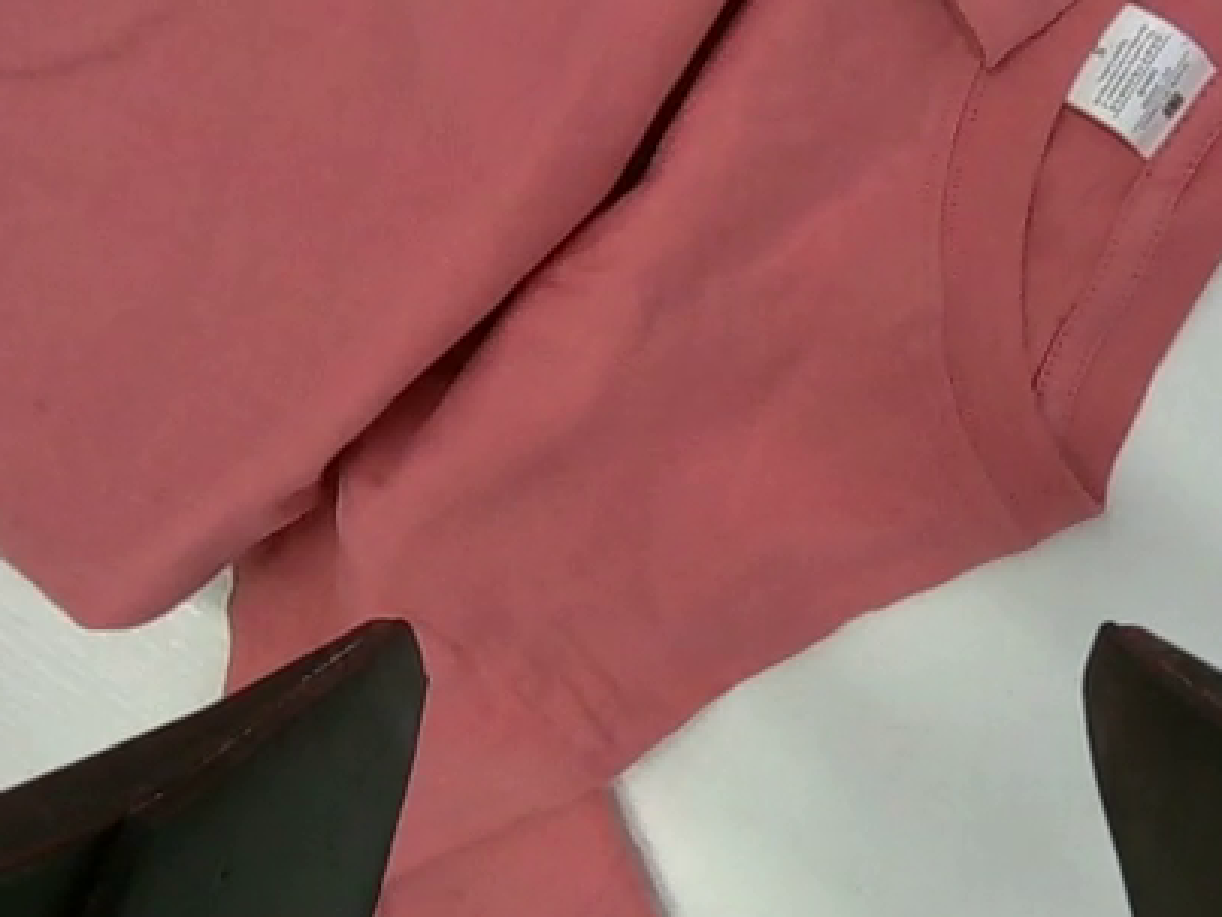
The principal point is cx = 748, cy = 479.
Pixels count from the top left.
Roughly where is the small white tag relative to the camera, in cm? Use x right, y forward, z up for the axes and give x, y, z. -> (9.1, 27.2, 9.4)
